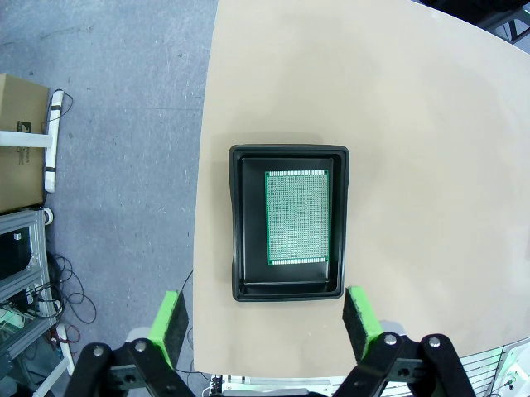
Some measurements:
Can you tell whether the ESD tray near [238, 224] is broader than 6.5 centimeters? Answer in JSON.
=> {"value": true}
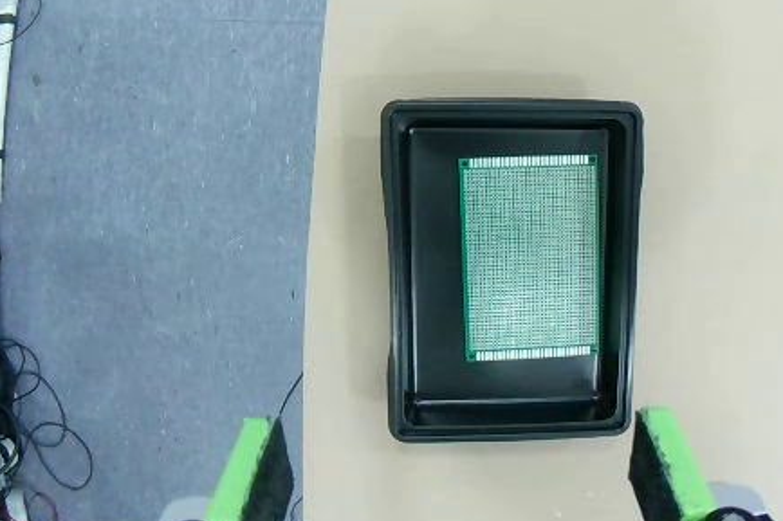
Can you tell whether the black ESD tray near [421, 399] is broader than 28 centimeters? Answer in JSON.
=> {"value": false}
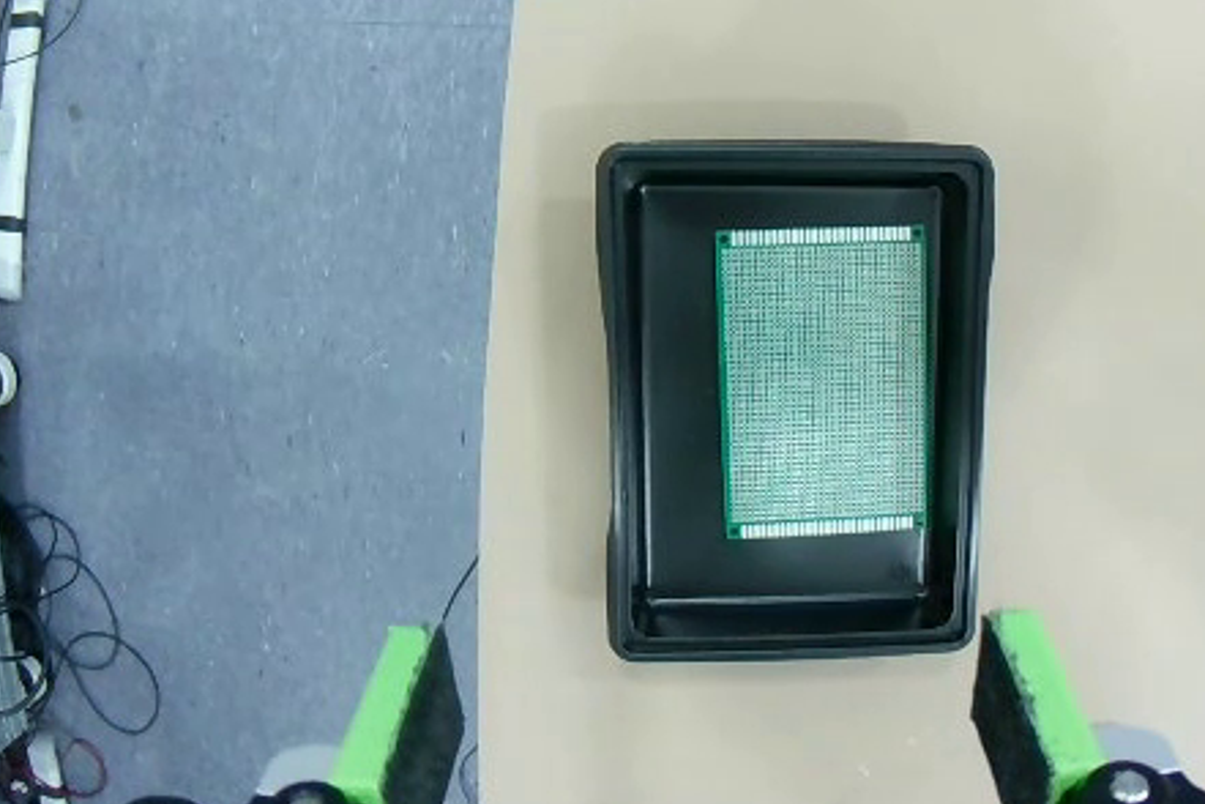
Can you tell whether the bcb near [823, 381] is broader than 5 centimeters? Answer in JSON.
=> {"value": true}
